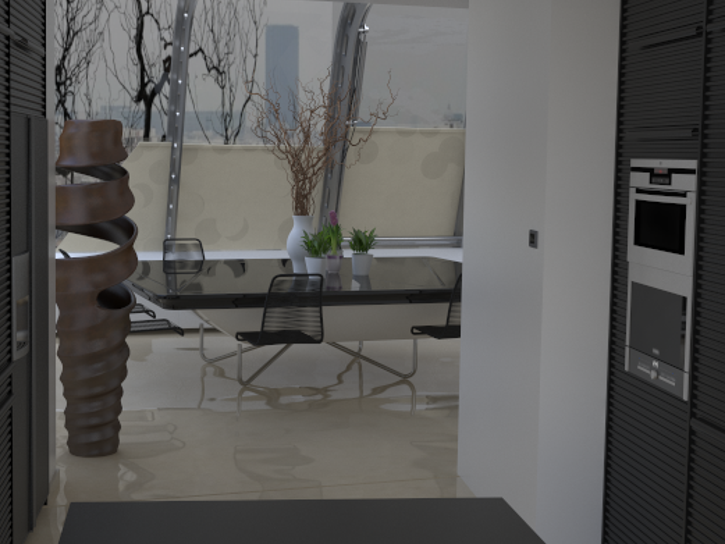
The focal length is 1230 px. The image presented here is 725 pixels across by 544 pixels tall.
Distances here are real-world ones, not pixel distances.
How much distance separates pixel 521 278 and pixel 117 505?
2.82 m

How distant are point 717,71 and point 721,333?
0.84 metres

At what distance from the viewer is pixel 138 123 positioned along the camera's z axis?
436 inches

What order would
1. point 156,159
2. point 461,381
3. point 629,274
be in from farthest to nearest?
point 156,159 → point 461,381 → point 629,274

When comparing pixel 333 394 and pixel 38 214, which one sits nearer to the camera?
pixel 38 214

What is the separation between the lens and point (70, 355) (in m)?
6.52

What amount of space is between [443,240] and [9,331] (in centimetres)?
823

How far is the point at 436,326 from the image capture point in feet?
28.6

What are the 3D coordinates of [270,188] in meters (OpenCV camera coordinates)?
(-0.88, -0.80, 11.72)

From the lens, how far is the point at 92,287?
6.45 m

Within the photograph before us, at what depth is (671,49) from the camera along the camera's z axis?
4.42 metres

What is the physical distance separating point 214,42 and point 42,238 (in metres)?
5.96

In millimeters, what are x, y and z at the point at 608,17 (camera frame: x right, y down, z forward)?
(957, -994, 4879)

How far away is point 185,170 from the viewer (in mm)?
11352

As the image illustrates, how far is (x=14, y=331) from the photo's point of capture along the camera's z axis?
4.66 m

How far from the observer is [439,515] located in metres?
2.78

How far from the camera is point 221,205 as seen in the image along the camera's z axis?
11610 mm

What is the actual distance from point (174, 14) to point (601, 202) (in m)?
6.71

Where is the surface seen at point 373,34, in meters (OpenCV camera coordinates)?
(0.10, -2.23, 11.55)

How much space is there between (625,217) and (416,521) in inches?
95.6

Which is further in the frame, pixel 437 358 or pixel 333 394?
pixel 437 358

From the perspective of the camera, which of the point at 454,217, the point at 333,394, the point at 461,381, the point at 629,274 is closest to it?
the point at 629,274

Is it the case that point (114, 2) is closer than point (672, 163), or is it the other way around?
point (672, 163)
